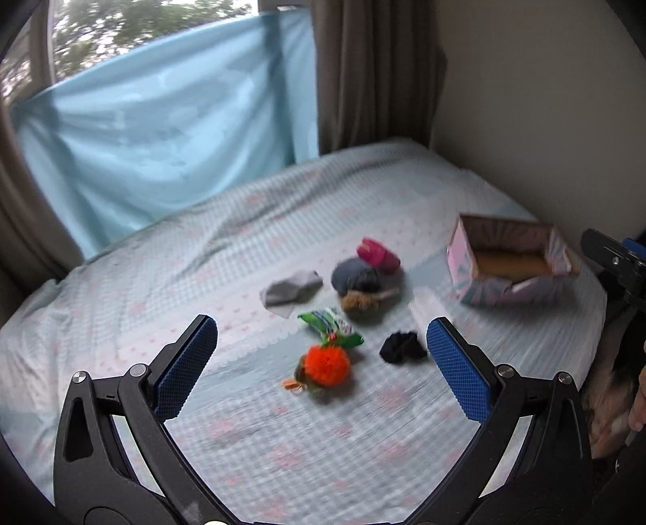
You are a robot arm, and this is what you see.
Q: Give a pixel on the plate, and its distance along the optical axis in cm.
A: Not visible.
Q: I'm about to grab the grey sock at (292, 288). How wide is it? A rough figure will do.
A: About 7 centimetres.
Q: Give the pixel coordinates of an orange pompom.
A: (326, 364)
